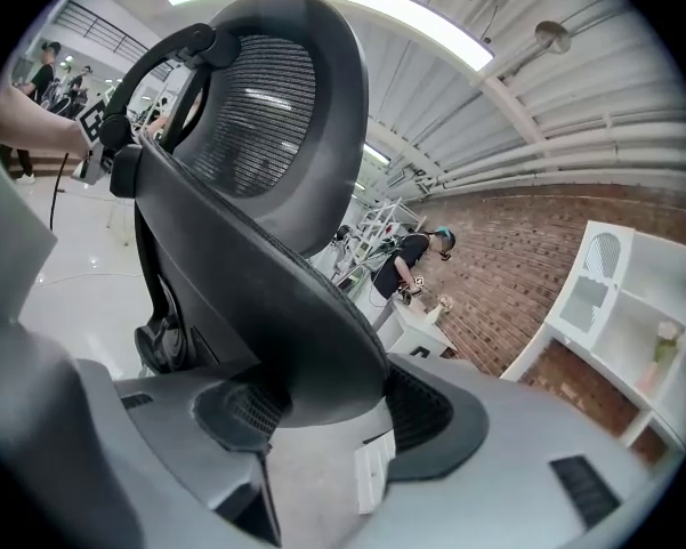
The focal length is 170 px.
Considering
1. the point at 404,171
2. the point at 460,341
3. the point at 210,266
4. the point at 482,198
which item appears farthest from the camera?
the point at 404,171

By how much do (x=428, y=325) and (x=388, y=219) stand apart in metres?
2.08

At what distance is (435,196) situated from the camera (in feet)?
10.28

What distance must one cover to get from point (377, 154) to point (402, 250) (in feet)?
8.22

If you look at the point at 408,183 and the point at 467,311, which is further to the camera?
the point at 408,183

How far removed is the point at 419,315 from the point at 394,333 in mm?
373

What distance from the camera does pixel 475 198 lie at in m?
1.97

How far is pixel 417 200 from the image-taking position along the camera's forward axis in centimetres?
392.0

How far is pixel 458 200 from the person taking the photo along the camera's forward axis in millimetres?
2330

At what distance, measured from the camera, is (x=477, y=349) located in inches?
44.87

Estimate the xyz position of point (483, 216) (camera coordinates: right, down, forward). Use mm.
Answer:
(1714, -692, 1710)

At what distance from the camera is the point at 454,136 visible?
1.70 meters

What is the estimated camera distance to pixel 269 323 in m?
0.06

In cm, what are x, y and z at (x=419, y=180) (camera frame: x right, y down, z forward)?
(156.0, -188.3, 307.1)

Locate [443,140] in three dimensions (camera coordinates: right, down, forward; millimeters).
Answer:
(1491, -1941, 1932)

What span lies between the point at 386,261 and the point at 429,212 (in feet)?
7.74

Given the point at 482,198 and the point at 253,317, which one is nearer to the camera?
the point at 253,317

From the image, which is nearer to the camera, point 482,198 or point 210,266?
point 210,266

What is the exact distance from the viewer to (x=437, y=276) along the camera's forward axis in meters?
2.06

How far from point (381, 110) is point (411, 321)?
2.99 m

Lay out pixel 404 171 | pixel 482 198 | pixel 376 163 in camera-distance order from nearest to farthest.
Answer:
pixel 482 198
pixel 404 171
pixel 376 163

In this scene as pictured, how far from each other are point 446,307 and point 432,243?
63.0 centimetres

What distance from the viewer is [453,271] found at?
6.048ft
